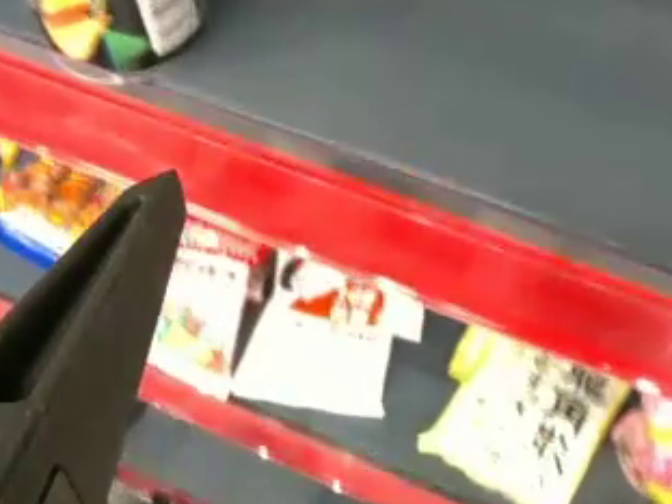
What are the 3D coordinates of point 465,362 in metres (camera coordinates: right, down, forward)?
(0.121, 0.102, 0.648)

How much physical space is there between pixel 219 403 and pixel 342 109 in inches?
17.93

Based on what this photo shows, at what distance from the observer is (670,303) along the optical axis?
22.9 cm

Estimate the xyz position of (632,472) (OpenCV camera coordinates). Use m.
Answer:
(0.256, 0.191, 0.595)

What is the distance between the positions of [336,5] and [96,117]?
0.113 metres

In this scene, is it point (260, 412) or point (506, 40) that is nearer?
point (506, 40)

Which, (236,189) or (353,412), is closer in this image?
(236,189)

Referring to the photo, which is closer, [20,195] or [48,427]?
[48,427]

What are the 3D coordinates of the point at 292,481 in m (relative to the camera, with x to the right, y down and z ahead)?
(-0.059, 0.326, 1.025)

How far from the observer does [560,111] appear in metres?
0.272

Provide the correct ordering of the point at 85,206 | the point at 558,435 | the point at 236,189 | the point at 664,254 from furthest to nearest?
1. the point at 85,206
2. the point at 558,435
3. the point at 236,189
4. the point at 664,254

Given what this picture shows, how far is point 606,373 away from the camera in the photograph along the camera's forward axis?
0.252 meters

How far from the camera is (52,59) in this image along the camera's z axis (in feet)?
0.968

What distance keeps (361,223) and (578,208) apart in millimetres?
79

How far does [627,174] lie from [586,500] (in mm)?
434

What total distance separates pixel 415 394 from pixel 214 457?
504 millimetres

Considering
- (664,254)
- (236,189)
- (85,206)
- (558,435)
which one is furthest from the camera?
(85,206)

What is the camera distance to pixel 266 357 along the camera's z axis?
66.6 centimetres

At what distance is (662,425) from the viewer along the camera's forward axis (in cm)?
52.5

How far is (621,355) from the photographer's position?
0.246 meters

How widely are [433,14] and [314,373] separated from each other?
0.415m

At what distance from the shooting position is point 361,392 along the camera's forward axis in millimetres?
644

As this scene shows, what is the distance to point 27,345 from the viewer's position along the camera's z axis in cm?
9.1
